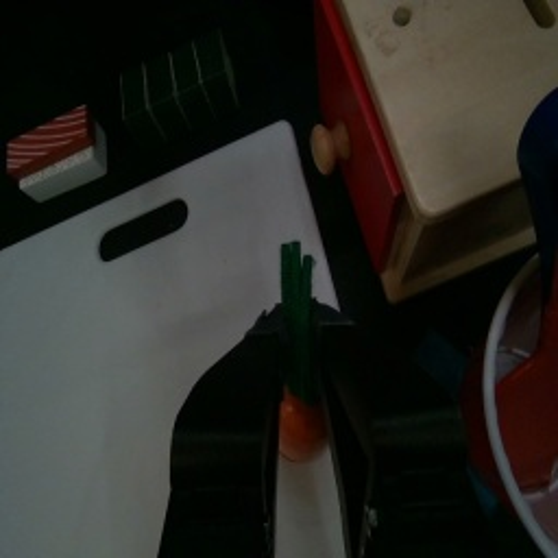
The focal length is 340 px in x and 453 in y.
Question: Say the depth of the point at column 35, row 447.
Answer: 0.255 meters

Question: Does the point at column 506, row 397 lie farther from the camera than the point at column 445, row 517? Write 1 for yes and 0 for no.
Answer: 1

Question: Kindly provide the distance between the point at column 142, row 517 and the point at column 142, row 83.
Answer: 0.250 meters

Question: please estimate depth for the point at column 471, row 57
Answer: 0.156 meters

